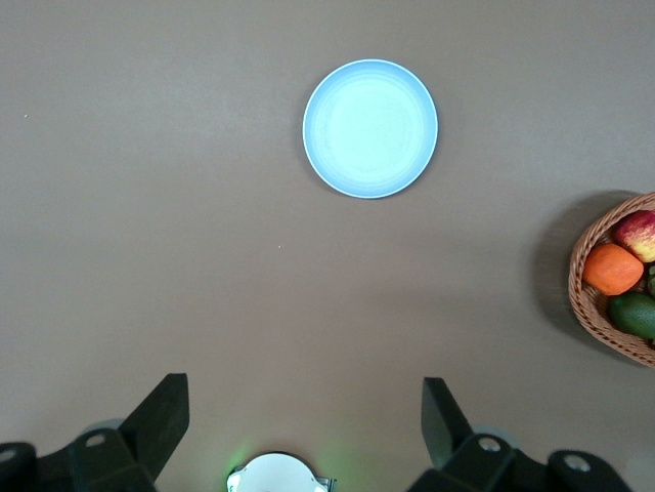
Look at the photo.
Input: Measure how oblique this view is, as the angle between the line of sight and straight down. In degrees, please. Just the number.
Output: 11
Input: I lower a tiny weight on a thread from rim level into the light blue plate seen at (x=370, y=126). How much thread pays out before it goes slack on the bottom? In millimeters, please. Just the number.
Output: 14
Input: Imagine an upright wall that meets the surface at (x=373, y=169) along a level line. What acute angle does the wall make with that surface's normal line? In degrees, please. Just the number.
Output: 3
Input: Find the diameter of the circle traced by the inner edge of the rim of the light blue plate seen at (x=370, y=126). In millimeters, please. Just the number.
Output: 184
